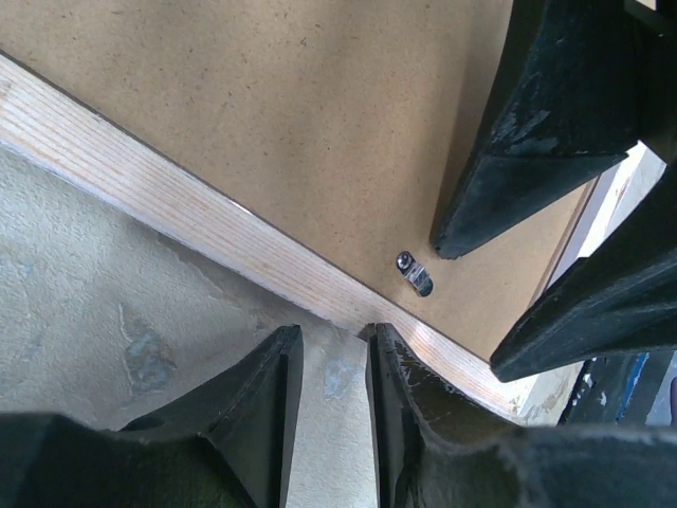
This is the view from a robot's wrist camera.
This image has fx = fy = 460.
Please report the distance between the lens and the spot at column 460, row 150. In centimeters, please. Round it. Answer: I'd say 17 cm.
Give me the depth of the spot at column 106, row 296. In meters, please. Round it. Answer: 0.12 m from the camera.
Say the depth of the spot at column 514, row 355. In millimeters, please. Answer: Looks like 122 mm.
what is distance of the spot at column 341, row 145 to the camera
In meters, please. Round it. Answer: The depth is 0.14 m.
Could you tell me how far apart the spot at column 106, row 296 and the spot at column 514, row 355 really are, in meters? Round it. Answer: approx 0.11 m
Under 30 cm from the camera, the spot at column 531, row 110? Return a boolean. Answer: True
